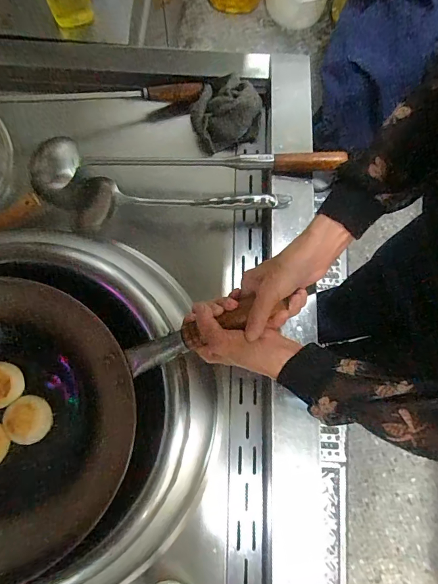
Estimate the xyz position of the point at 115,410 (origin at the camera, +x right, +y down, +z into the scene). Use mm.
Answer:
(-138, 158, 509)

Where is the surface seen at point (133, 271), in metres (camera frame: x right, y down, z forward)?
(-0.125, -0.029, 0.559)

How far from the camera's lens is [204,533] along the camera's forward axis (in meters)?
0.55

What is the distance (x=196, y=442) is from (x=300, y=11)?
5.426ft

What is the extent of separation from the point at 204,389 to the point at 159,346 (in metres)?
0.12

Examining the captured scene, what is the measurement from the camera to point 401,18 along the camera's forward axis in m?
0.97

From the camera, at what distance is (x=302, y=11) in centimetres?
149.6

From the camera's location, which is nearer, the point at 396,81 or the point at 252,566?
the point at 252,566

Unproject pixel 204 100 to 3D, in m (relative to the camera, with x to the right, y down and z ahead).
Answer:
(-0.025, -0.325, 0.649)

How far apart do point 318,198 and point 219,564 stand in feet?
1.79

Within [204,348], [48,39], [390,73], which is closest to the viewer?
[204,348]

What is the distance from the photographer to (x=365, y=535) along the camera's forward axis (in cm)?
120.2

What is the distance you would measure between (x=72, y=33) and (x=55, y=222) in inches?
13.08

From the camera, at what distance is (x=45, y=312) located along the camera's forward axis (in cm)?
52.1

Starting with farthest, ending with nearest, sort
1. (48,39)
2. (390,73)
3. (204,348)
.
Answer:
(390,73)
(48,39)
(204,348)

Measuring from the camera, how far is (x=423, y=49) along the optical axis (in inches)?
38.86

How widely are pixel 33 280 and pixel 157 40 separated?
143.5 cm

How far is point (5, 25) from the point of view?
0.65 m

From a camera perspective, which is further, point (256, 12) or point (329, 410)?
point (256, 12)

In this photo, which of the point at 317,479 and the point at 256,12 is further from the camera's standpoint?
the point at 256,12

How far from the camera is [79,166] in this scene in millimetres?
607

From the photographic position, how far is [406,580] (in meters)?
1.17

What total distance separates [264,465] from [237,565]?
0.14 m
